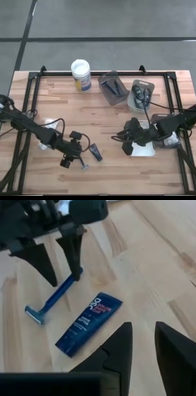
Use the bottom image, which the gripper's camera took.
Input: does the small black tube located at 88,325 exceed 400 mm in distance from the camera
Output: no
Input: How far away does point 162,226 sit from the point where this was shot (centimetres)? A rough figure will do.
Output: 33 cm
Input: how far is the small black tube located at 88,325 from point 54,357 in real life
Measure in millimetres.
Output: 70 mm
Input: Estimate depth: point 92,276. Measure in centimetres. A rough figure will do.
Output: 33 cm
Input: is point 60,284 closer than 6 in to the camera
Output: no
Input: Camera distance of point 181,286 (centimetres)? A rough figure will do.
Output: 26 cm
